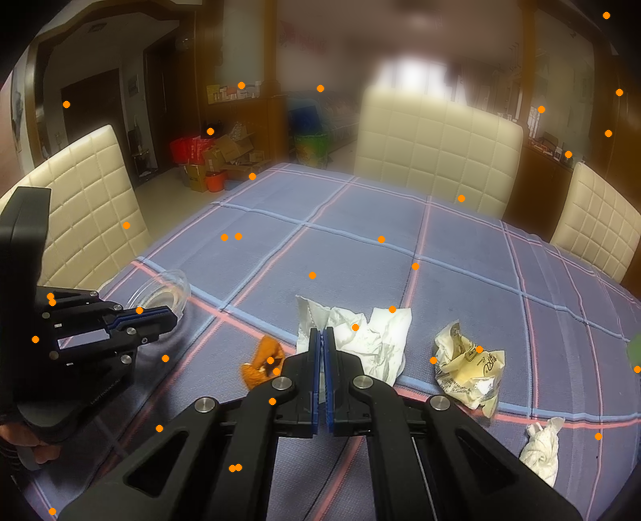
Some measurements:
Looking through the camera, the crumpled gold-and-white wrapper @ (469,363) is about 15.2cm away.
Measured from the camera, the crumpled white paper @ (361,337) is 14.2cm away.
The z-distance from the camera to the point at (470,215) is 37.4cm.
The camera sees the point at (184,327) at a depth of 20.0cm.
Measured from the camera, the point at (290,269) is 26.0cm away.
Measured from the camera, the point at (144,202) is 212.7cm away.
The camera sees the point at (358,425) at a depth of 6.4cm.
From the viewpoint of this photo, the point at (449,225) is 34.2cm away.
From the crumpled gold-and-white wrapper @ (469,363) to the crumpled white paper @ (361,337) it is 9.4cm.
